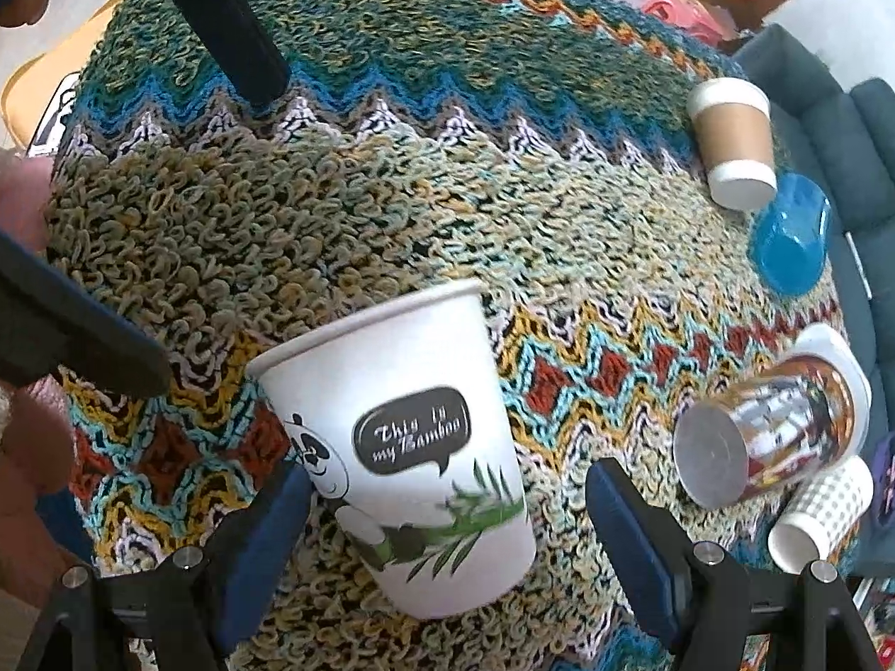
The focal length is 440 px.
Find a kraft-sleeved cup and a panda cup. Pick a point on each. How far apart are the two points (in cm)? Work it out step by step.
Kraft-sleeved cup: at (728, 112), depth ≈ 22.8 cm
Panda cup: at (385, 399), depth ≈ 9.5 cm
Difference in the image plane ≈ 27.5 cm
Depth difference = 22.8 - 9.5 = 13.3 cm
Distance = √(difference in the image plane² + depth difference²) = √(27.5² + 13.3²) = 30.5 cm
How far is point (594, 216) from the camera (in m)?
0.213
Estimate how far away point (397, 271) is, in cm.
16.7
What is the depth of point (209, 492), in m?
0.129
